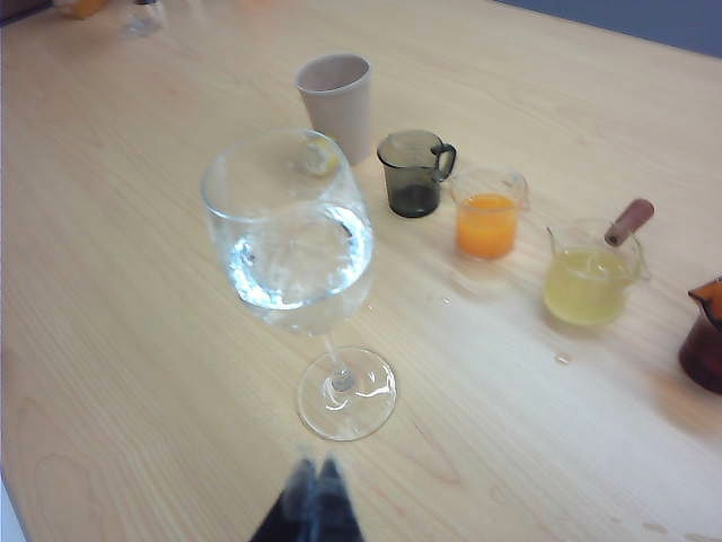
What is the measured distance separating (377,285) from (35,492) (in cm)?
28.6

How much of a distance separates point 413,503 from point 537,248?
233 mm

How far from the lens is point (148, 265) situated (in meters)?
0.487

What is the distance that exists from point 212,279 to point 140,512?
19.8cm

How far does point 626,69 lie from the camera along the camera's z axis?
0.601 metres

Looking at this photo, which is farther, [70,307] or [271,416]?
[70,307]

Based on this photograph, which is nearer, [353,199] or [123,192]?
[353,199]

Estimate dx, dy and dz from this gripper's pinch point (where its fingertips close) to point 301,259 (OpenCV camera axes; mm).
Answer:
(-21, -42, 138)

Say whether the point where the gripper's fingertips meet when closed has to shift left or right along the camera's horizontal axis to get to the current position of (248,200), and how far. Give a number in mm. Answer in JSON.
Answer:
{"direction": "left", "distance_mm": 47}

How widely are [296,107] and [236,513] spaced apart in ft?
1.564

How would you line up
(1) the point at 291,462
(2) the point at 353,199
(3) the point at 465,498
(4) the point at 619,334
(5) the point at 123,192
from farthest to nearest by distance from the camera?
(5) the point at 123,192, (4) the point at 619,334, (1) the point at 291,462, (3) the point at 465,498, (2) the point at 353,199

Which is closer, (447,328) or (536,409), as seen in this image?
(536,409)

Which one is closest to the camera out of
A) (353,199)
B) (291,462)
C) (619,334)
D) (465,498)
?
(353,199)

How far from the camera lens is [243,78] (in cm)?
71.2

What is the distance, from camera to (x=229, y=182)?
23.5 centimetres

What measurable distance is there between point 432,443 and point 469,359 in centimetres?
6.9

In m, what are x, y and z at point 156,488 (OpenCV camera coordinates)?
(-0.140, 0.145, 0.342)

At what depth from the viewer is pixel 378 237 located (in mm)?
473

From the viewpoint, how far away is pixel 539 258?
430mm

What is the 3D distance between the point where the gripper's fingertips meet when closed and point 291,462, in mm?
265

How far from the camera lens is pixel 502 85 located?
2.016 ft

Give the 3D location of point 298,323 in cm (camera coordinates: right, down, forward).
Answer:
(-3.4, 2.6, 24.9)

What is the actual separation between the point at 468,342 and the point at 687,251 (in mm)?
196

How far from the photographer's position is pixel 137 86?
739 millimetres

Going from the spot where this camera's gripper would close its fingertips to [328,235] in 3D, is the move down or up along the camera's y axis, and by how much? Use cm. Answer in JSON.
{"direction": "up", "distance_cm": 5.3}

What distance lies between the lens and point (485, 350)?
1.241 feet

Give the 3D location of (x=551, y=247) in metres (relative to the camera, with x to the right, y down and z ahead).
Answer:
(0.156, -0.018, 0.436)
